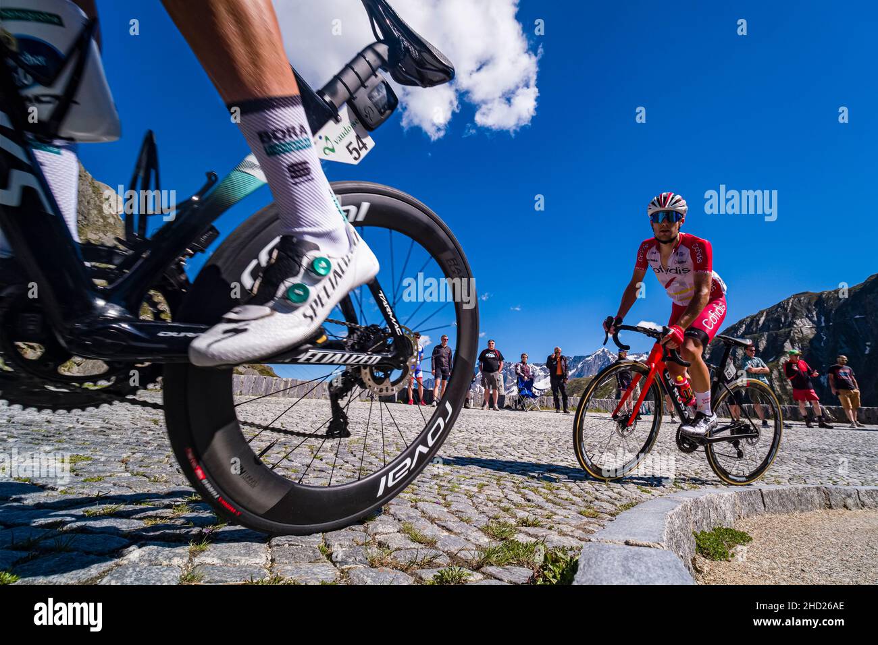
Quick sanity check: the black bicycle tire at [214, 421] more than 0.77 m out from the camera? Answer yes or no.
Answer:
yes
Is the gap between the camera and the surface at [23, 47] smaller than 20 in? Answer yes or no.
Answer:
no
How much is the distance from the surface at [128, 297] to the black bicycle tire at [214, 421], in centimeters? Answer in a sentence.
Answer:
The real-world distance between the surface at [128, 297] and the black bicycle tire at [214, 421] is approximately 27.2 cm.
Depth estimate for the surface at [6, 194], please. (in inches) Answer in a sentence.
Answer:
Along the camera's viewing axis, the surface at [6, 194] is 35.4 in out.
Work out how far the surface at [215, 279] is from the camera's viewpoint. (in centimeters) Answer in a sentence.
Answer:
The surface at [215, 279] sits 105.9 cm from the camera.
